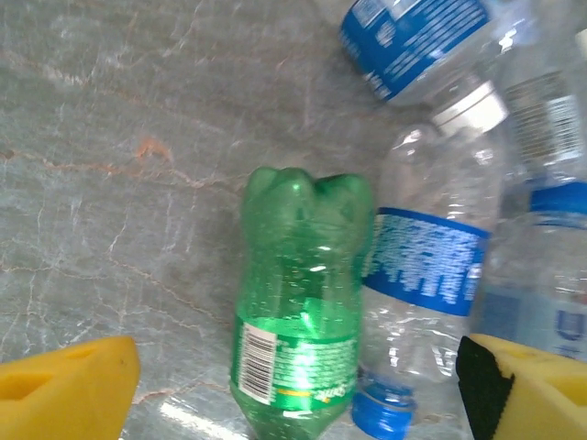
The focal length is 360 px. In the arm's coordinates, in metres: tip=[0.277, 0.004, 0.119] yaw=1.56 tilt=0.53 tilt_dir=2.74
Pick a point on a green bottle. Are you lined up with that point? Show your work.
Green bottle: at (298, 303)
Spot straight below the gripper: (265, 309)
Error right in the picture ≈ 0.013 m
Error up in the picture ≈ 0.002 m
Picture right, in the arm's axes = (cos(yaw), sin(yaw)) = (cos(1.56), sin(1.56)) = (0.011, 1.000)
Picture up, in the arm's axes = (-sin(yaw), cos(yaw)) = (-1.000, 0.011)
Move = error right × picture right + error up × picture up = 0.013 × (0.011, 1.000) + 0.002 × (-1.000, 0.011) = (-0.002, 0.013) m
Target = tip + move = (0.277, 0.004) + (-0.002, 0.013) = (0.275, 0.017) m
Length of the move = √((-0.002)² + 0.013²) = 0.013 m
Lined up (within 0.02 m)? 0.013 < 0.02, so yes
